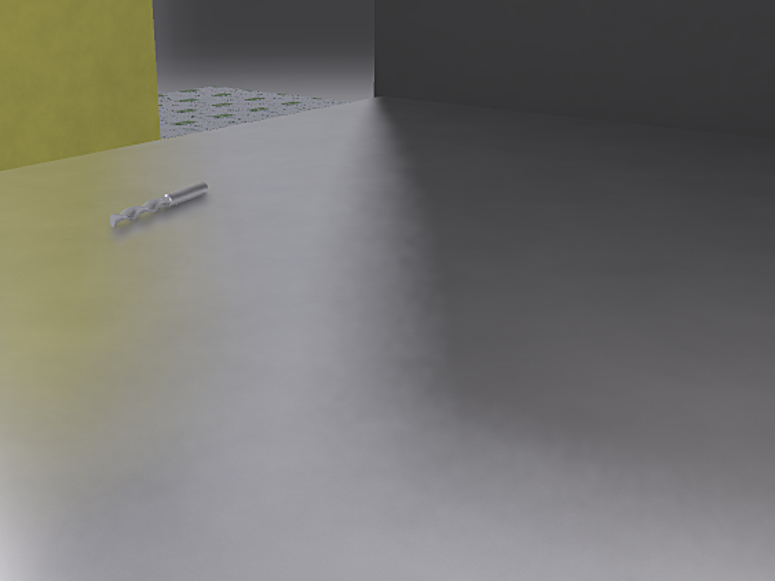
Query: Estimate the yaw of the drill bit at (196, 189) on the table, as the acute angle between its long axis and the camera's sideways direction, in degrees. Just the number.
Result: 65
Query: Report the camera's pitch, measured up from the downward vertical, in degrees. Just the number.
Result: 70
